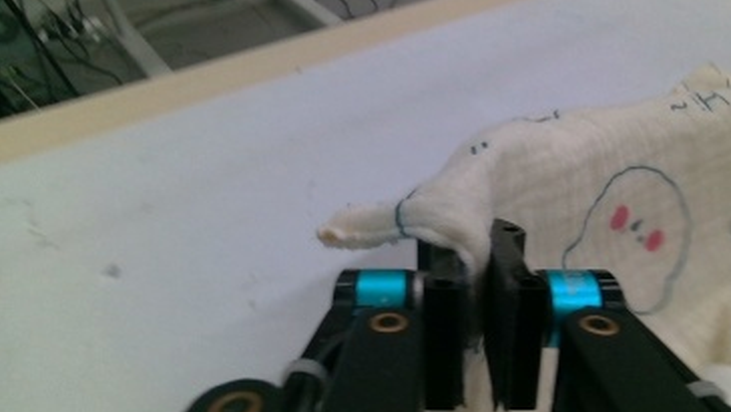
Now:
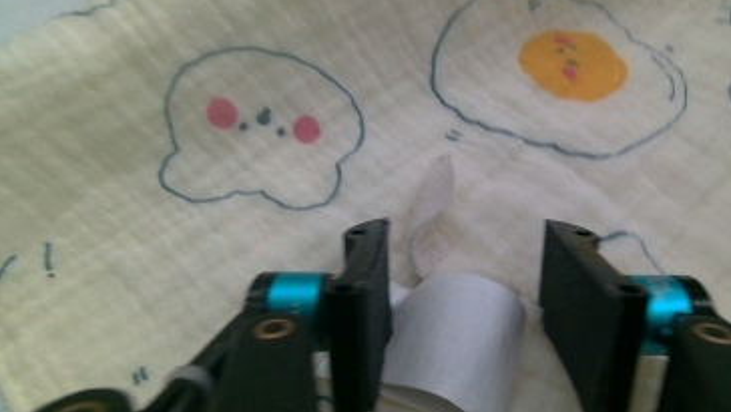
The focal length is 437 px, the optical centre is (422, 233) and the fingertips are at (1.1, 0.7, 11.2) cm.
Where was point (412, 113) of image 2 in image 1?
[718, 245]
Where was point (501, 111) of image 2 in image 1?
out of view
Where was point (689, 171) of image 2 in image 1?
out of view
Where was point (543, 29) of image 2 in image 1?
out of view
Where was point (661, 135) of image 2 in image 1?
out of view
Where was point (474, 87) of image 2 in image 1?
out of view
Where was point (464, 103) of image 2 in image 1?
out of view
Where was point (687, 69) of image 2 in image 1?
out of view
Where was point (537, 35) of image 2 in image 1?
out of view
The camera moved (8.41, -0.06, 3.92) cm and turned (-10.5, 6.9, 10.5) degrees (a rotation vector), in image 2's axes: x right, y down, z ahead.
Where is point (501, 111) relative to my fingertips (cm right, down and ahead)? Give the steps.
Same point in image 1: out of view, so can't triangulate
Estimated depth ≈ 14.3 cm
Right of the camera = (x - centre x) * depth / focal length = (501 - 422) * 14.3 / 437 = 2.6 cm
Down from the camera = (y - centre y) * depth / focal length = (111 - 233) * 14.3 / 437 = -4.0 cm
From the fingertips = (right, down, depth) - fingertips = (2.6, -4.0, 14.3) - (1.1, 0.7, 11.2) = (1.5, -4.7, 3.1) cm
Is that point where the fingertips would close? no
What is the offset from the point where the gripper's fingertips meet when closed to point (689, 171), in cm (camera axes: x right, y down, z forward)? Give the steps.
Same point in image 1: out of view, so can't triangulate
Estimated depth ≈ 13.3 cm
Right of the camera = (x - centre x) * depth / focal length = (689 - 422) * 13.3 / 437 = 8.1 cm
Down from the camera = (y - centre y) * depth / focal length = (171 - 233) * 13.3 / 437 = -1.9 cm
From the fingertips = (right, down, depth) - fingertips = (8.1, -1.9, 13.3) - (1.1, 0.7, 11.2) = (7.0, -2.6, 2.1) cm
Is that point where the fingertips would close? no
